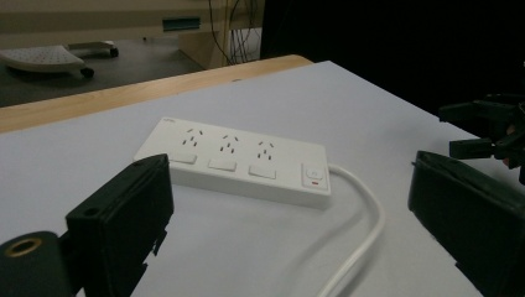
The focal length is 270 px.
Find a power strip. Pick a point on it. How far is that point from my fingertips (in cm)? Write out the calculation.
Where the fingertips would meet: at (285, 166), depth ≈ 11.4 cm
Power strip: at (227, 160), depth ≈ 29.9 cm
Ahead = object depth − fingertip depth = 29.9 − 11.4 = 18.5 cm
Right of the fingertips ≈ -4.9 cm
Down from the fingertips ≈ 0.5 cm
Total distance = √(ahead² + right² + down²) = √(18.5² + (-4.9)² + 0.5²) = 19.1 cm
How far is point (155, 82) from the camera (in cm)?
49.3
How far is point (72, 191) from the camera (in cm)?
26.7
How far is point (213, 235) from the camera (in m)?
0.254
